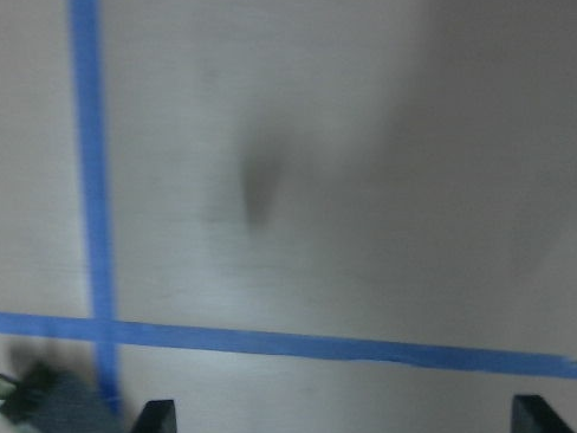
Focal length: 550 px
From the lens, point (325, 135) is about 18.1 cm away.
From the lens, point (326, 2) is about 16.7 cm away.
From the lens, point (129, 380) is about 22.2 cm away.
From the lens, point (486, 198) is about 18.5 cm away.
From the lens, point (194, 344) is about 21.4 cm away.
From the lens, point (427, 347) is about 20.6 cm away.
